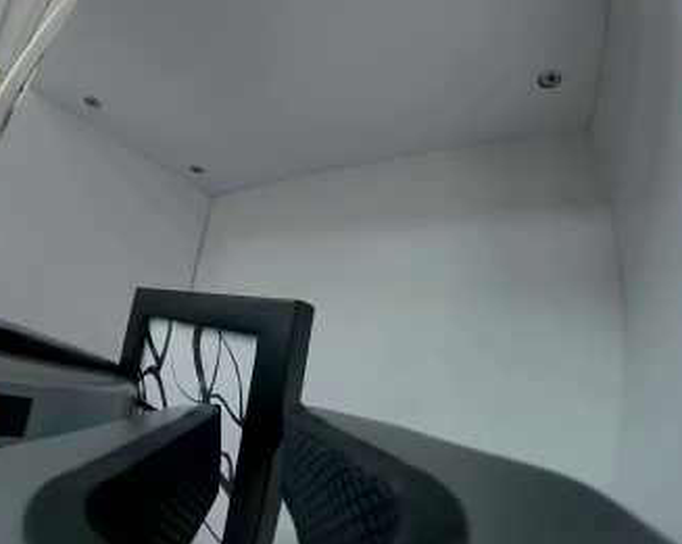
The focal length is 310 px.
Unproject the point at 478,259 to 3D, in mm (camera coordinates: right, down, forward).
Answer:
(96, -8, 223)

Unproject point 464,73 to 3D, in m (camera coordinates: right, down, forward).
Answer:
(0.081, -0.117, 0.176)

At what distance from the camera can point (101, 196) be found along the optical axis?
23.2 centimetres

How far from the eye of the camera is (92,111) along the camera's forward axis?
201mm

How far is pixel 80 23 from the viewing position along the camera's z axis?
4.63 inches

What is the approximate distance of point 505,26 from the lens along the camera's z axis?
0.140 m

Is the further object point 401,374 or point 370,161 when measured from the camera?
point 370,161

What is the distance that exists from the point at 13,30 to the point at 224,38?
2444 millimetres

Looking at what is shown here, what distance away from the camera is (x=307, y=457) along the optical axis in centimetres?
9.1

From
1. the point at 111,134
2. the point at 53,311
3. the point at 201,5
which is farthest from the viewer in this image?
the point at 111,134

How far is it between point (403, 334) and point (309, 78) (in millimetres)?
186

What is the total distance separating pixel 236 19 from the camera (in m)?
0.138

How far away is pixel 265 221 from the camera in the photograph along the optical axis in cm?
31.4

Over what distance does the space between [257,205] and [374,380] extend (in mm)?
210

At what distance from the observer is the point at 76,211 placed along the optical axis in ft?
0.690

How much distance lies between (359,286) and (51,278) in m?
0.261

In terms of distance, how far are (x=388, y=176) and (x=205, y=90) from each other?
163 millimetres

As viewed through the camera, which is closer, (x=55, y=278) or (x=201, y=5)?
(x=201, y=5)

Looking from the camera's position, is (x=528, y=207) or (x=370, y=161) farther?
(x=370, y=161)

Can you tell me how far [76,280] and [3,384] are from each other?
0.596ft

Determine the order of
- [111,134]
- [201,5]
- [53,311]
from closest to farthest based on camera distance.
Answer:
1. [201,5]
2. [53,311]
3. [111,134]

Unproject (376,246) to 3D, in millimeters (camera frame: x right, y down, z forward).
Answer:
(28, -20, 257)

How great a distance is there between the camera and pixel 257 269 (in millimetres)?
302
